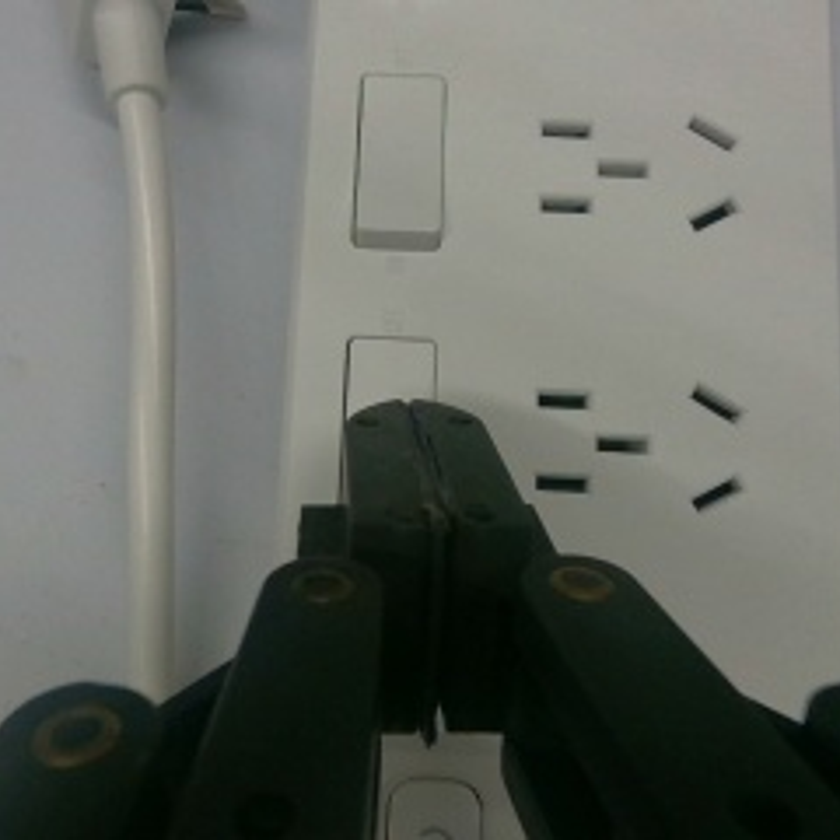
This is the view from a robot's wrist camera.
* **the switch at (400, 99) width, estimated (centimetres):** 1.3
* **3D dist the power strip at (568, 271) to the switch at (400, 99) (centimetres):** 3.9
